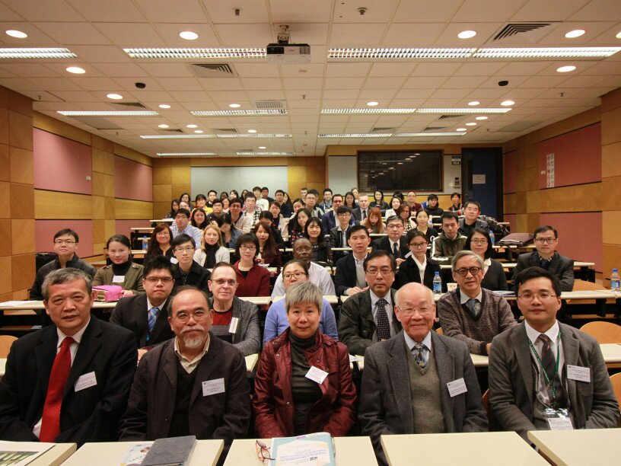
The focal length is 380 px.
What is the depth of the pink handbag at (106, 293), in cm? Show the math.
Opposite edges: (92, 290), (124, 290)
Real span: about 33.0 cm
Span in the image = 124 - 92 = 32 px
Depth = focal length * real span / span in the image = 380 * 33.0 / 32 = 391.9 cm
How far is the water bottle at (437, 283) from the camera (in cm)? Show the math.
Opposite edges: (437, 271), (437, 294)
Real span: about 26.6 cm
Span in the image = 294 - 271 = 23 px
Depth = focal length * real span / span in the image = 380 * 26.6 / 23 = 439.5 cm
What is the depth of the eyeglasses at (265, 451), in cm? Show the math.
Opposite edges: (261, 440), (266, 463)
Real span: about 9.4 cm
Span in the image = sqrt((266 - 261)^2 + (463 - 440)^2) = 24 px
Depth = focal length * real span / span in the image = 380 * 9.4 / 24 = 148.8 cm
